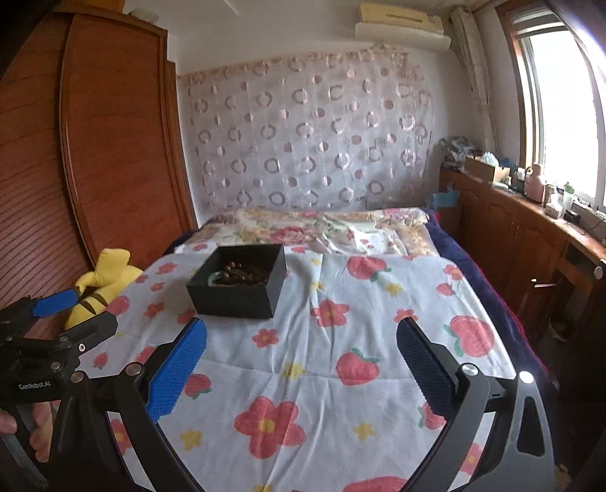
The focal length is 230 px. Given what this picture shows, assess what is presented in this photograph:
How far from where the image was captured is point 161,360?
0.231ft

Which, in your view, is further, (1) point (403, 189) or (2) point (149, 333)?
(1) point (403, 189)

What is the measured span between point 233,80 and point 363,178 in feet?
5.07

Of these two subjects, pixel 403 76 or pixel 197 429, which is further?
pixel 403 76

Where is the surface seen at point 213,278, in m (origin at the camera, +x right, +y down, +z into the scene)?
(-0.152, 0.039, 0.383)

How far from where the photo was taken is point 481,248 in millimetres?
1301

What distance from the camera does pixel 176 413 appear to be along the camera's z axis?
0.18m

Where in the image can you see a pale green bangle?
(214, 278)

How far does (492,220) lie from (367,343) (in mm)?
1530

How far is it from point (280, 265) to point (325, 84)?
77.47 inches

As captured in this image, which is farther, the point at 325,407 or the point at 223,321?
the point at 223,321

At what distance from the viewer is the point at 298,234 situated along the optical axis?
1.24 metres

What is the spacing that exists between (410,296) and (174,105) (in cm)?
244.7

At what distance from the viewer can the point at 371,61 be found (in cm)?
144.7

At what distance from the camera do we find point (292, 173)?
2.05 metres

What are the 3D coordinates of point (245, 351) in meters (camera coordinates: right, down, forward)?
(-0.070, 0.120, 0.269)

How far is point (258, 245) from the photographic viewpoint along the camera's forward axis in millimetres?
402

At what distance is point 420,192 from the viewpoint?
196.9cm
